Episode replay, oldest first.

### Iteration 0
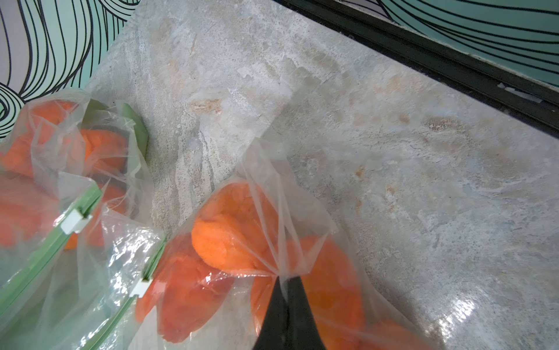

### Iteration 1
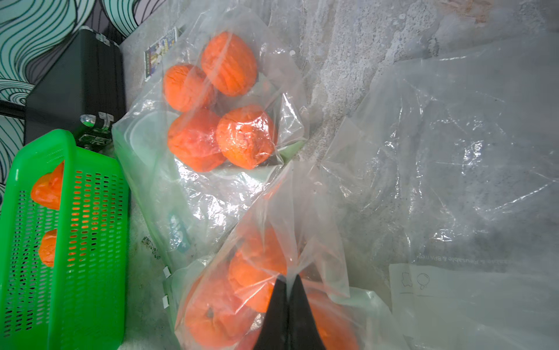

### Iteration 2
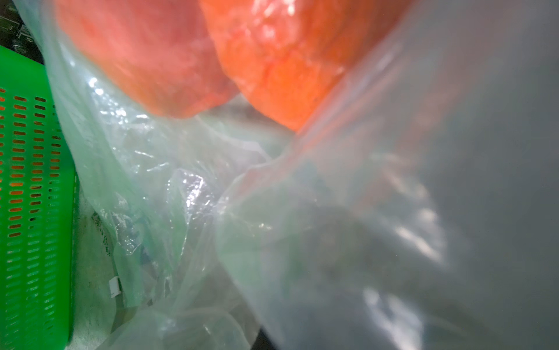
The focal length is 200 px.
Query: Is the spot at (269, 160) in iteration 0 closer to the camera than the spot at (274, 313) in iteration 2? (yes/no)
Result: No.
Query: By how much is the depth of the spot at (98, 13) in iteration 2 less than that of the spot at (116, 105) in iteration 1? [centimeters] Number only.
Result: 32.5
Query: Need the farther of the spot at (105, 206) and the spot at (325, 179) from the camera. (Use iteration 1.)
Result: spot at (105, 206)
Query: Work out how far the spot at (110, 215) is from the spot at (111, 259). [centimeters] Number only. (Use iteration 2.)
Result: 3.8
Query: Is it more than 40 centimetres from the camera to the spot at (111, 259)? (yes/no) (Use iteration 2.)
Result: No.
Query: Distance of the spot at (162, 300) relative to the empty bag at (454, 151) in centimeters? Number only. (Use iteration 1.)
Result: 40.8
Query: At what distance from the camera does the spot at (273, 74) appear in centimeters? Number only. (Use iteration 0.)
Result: 22.7
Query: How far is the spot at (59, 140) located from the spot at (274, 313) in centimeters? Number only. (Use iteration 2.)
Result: 26.0
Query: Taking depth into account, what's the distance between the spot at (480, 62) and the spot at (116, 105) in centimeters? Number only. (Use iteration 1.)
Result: 55.0
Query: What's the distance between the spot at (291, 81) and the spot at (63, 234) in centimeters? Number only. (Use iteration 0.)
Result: 22.8
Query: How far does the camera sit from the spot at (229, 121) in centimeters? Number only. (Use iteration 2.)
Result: 8.6
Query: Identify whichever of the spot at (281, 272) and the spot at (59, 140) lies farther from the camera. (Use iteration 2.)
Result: spot at (59, 140)
